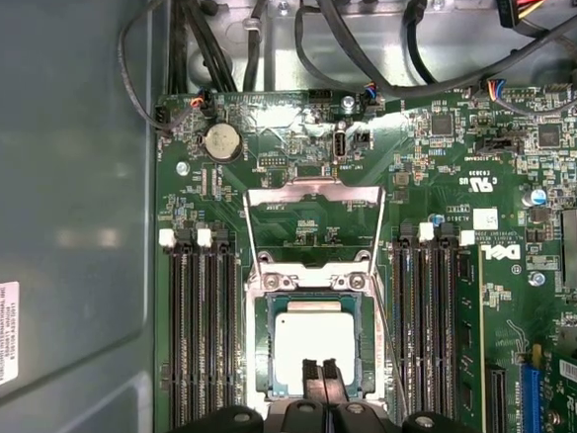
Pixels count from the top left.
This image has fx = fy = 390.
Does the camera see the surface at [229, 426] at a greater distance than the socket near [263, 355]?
no
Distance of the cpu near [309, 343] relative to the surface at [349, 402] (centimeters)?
Best guess: 9.5cm.
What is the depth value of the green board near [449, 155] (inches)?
Estimated at 8.7in.
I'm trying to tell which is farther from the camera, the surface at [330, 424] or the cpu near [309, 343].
The cpu near [309, 343] lies farther out.
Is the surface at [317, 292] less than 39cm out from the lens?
yes
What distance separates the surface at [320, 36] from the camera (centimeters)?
Estimated at 24.6cm.
